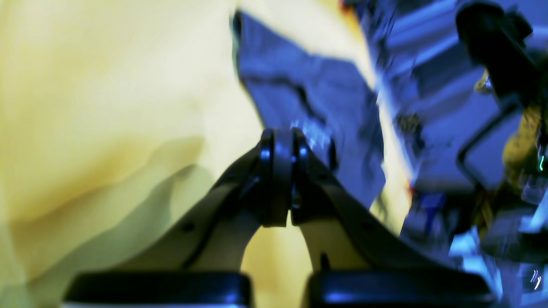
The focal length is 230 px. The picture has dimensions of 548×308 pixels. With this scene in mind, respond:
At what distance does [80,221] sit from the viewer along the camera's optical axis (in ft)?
0.332

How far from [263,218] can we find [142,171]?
0.238ft

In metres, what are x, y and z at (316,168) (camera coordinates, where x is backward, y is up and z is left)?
(-0.094, -0.005, -0.015)

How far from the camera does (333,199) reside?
2.92 inches

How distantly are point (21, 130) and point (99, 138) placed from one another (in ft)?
0.089

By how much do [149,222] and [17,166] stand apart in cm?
5.7

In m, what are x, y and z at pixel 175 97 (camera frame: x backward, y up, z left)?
(-0.153, 0.039, 0.068)

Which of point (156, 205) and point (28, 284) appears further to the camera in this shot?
point (156, 205)

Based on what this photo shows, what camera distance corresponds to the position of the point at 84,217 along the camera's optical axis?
102 millimetres

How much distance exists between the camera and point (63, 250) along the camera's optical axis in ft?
0.310

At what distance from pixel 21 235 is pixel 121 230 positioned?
0.112 ft

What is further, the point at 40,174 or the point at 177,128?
the point at 177,128

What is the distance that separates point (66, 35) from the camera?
0.115 meters

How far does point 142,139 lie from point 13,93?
2.06 inches

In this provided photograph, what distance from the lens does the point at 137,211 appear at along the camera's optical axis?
119 millimetres

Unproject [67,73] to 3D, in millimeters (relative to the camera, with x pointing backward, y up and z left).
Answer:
(-111, 40, 102)

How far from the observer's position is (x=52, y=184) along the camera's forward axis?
97 millimetres

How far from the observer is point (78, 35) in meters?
0.119

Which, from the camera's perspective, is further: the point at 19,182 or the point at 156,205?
the point at 156,205

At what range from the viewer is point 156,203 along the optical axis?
0.127 metres

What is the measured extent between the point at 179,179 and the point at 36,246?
0.066m
